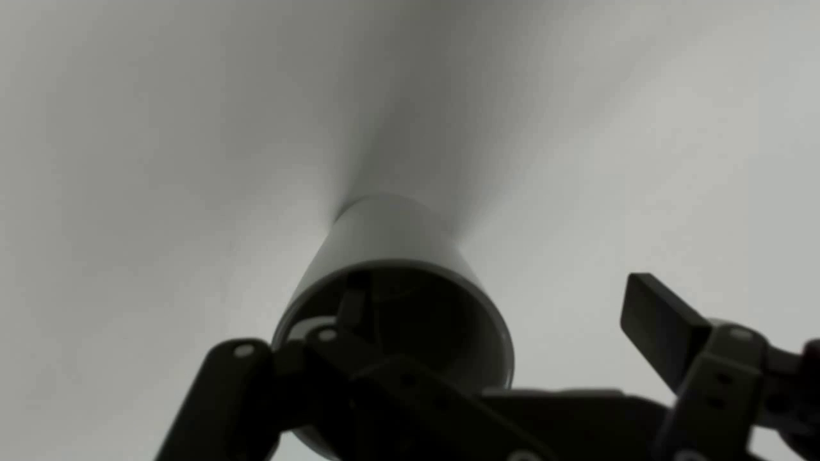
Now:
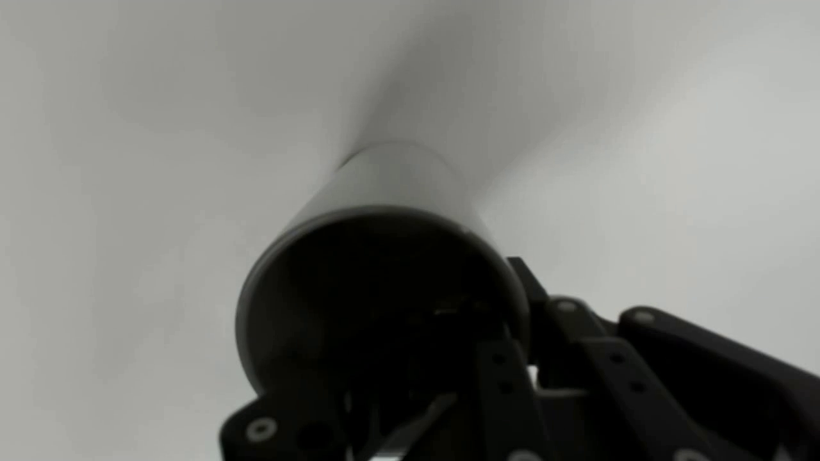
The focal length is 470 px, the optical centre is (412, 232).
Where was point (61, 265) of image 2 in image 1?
hidden
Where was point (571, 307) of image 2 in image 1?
on the gripper
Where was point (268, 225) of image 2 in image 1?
hidden
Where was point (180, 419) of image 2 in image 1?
out of view
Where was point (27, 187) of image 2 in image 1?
[178, 347]
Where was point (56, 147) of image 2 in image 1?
[207, 317]
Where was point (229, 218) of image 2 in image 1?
hidden
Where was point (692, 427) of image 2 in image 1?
on the gripper
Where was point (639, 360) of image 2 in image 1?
on the gripper
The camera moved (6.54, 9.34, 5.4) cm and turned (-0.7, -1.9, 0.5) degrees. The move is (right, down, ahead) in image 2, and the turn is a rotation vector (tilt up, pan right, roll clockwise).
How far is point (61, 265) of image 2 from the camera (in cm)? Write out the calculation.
Same point in image 1: hidden, so can't triangulate
Depth ≈ 26.0 cm
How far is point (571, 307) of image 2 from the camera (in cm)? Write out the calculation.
Same point in image 1: it moves with the camera, so can't triangulate
Depth ≈ 12.9 cm
